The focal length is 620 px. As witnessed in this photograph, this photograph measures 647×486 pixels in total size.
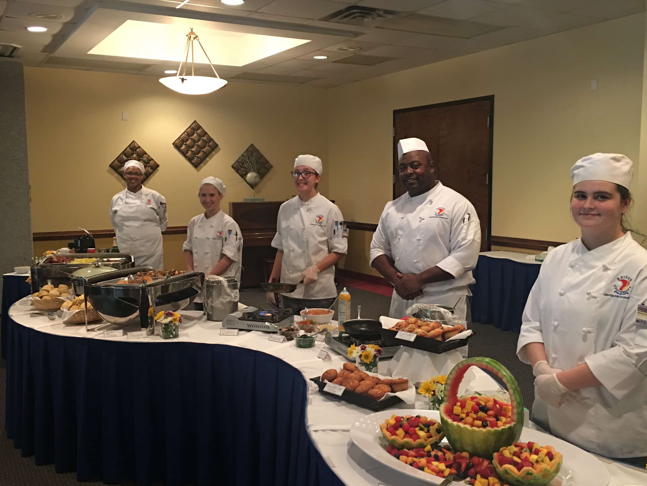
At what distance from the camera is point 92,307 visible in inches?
120

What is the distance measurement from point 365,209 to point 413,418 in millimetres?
7135

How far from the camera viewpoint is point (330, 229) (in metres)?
3.83

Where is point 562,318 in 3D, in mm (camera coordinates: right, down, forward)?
(696, 219, 1801)

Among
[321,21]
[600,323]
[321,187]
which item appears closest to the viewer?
[600,323]

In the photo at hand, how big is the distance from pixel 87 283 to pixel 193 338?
1.95 ft

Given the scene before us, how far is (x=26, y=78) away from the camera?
282 inches

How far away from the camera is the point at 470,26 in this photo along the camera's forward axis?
5.43m

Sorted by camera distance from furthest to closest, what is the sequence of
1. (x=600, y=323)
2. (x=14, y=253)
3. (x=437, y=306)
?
(x=14, y=253), (x=437, y=306), (x=600, y=323)

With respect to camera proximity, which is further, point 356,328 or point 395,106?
point 395,106

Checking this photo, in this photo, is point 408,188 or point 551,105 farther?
point 551,105

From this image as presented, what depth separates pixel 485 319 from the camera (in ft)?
20.0

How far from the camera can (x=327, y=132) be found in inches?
367

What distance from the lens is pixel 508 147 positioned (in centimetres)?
634

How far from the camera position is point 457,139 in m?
6.94

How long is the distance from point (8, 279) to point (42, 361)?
249 cm

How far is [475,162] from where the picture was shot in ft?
22.1

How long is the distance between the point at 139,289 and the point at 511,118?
4.61 m

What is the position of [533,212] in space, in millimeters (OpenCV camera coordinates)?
(2062, -294, 6092)

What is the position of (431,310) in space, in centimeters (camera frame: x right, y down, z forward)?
(41, 25, 234)

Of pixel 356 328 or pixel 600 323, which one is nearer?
pixel 600 323

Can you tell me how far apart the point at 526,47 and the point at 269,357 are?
4.80m

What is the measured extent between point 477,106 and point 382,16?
2053 millimetres
